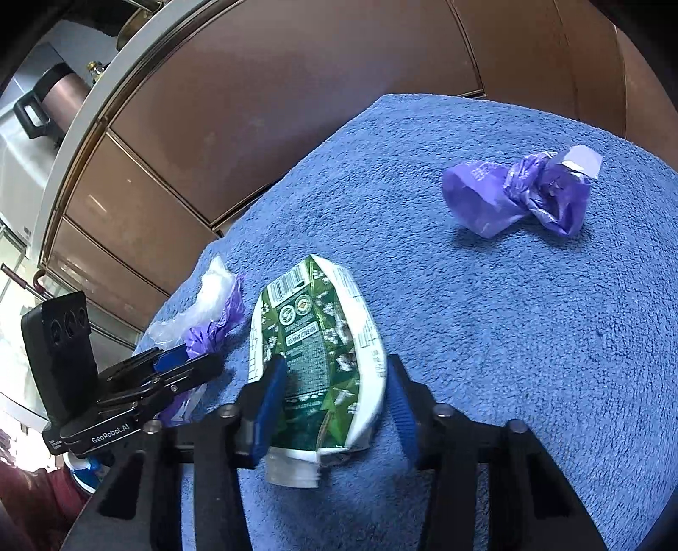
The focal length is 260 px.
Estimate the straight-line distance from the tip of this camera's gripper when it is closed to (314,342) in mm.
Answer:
17

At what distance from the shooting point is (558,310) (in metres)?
0.09

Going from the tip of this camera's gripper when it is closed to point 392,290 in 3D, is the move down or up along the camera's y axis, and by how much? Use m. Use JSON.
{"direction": "up", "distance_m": 0.039}

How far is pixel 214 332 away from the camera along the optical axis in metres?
0.17

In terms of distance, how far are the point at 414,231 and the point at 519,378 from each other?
106 mm

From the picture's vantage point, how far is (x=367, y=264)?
0.527 feet

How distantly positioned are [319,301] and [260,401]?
0.07 metres

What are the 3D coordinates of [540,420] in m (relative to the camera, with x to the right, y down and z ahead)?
(0.084, 0.051, 0.073)

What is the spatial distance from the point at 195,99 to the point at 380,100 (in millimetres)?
278

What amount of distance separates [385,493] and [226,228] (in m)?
0.51

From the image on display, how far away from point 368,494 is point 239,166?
1.499 ft

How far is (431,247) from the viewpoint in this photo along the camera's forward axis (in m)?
0.14

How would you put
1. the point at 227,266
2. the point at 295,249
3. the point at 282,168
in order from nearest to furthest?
the point at 295,249 → the point at 227,266 → the point at 282,168

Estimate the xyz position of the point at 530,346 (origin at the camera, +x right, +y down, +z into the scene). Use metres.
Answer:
(0.087, 0.023, 0.090)

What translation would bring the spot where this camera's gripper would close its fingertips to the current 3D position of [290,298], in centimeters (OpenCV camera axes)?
(-2.7, -3.5, 2.4)

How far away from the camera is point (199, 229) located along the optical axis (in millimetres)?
472

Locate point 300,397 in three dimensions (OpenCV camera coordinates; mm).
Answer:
(-16, 48, 116)

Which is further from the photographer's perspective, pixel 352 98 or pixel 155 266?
pixel 155 266

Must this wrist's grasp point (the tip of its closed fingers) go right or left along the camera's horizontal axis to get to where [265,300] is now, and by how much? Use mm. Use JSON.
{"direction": "left", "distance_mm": 45}

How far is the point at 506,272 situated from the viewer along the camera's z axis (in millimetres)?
112

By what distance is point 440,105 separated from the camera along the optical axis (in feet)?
0.73

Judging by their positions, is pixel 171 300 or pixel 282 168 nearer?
pixel 171 300

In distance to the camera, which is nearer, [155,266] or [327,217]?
[327,217]

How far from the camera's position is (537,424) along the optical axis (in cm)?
7.3

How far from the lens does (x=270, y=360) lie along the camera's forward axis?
114 millimetres

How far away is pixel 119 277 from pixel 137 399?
0.62m

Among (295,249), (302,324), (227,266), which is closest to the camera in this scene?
(302,324)
